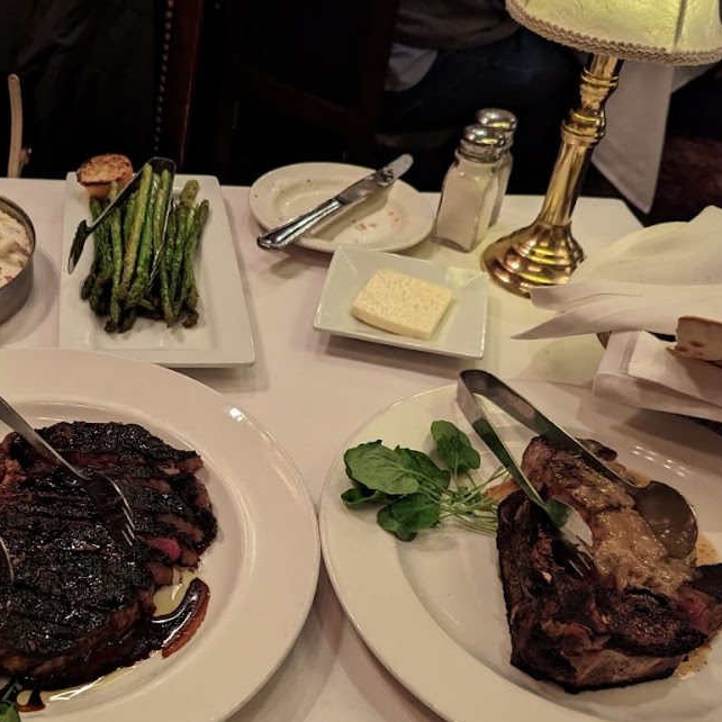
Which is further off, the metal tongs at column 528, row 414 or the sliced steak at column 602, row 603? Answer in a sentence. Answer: The metal tongs are more distant.
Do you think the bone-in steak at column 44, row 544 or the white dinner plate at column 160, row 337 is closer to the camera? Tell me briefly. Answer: The bone-in steak, I think.
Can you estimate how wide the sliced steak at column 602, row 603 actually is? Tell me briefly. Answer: Maybe 132 mm.
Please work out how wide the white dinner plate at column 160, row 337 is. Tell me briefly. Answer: Roughly 141 mm.
